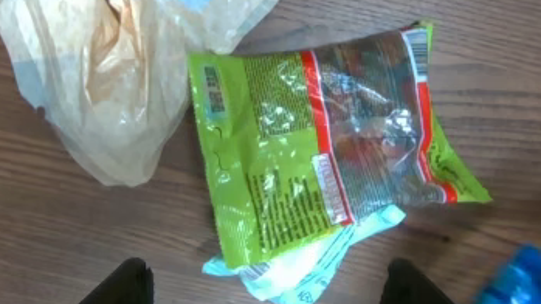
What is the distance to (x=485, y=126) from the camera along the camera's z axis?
0.380m

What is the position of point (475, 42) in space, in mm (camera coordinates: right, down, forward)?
(152, -81, 370)

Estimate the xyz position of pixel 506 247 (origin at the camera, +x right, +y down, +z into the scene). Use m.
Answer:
(0.181, 0.073, 0.396)

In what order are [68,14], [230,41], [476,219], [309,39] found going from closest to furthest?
1. [68,14]
2. [230,41]
3. [309,39]
4. [476,219]

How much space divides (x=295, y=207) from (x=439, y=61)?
0.154 m

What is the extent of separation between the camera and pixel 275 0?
1.102ft

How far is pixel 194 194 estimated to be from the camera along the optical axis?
37.9cm

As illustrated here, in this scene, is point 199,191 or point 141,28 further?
point 199,191

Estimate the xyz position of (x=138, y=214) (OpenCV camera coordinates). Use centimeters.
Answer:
(-9.9, 4.6, 38.0)

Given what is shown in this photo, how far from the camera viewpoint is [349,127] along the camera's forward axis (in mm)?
342

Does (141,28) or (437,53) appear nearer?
(141,28)

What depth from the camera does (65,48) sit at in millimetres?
290

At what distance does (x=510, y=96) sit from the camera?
0.377m

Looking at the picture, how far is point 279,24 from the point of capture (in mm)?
361

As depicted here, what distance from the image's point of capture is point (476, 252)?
39.6 cm

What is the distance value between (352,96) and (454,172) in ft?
0.286

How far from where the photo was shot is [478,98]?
1.235ft

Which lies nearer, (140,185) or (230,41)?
(230,41)

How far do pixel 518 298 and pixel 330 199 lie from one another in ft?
0.396

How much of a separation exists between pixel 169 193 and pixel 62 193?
0.261 feet

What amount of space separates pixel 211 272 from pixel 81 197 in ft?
0.365

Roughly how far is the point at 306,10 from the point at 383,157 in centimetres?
11.9

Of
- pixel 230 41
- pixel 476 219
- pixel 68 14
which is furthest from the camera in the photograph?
pixel 476 219
